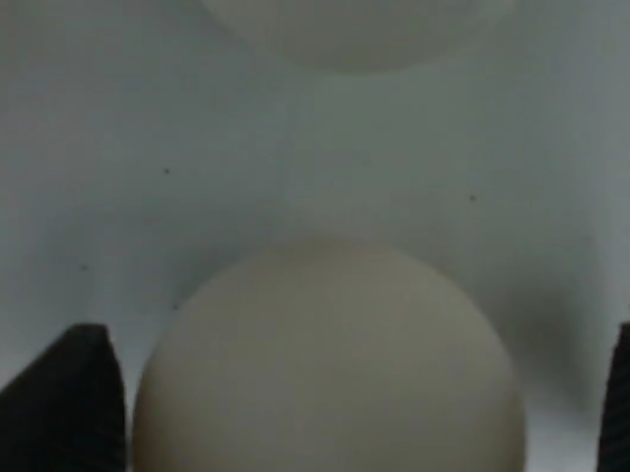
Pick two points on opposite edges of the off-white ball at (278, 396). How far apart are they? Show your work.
True size: about 3.7 cm
Endpoints: (139, 396), (519, 396)
Apparent size = 519 - 139 = 380 px
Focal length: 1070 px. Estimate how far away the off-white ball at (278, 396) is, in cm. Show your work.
Distance = focal length * true size / apparent size = 1070 * 3.7 / 380 = 10.4 cm
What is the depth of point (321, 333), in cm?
10.1
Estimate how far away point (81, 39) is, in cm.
13.7
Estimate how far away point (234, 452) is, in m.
0.100
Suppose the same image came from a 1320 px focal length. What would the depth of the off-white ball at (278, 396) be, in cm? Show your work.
Distance = focal length * true size / apparent size = 1320 * 3.7 / 380 = 12.9 cm
